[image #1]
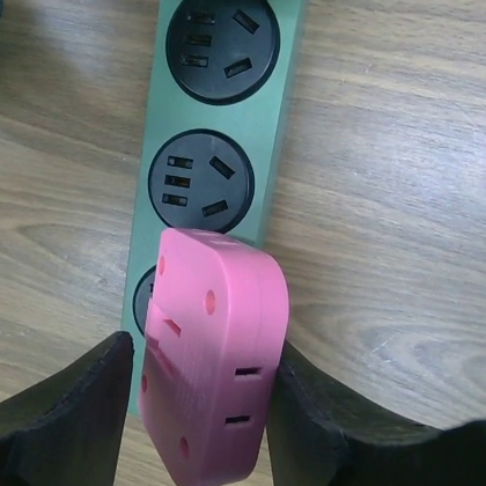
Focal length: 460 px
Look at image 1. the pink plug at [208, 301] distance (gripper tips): 3.9 cm
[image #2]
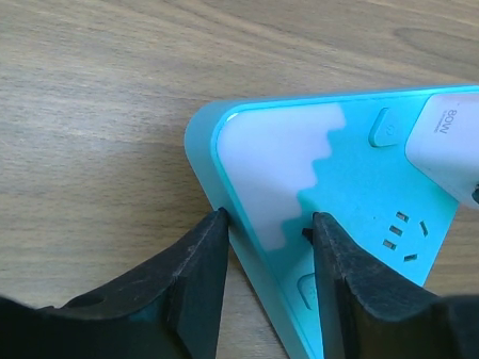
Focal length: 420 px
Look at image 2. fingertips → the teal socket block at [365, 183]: 3.8 cm
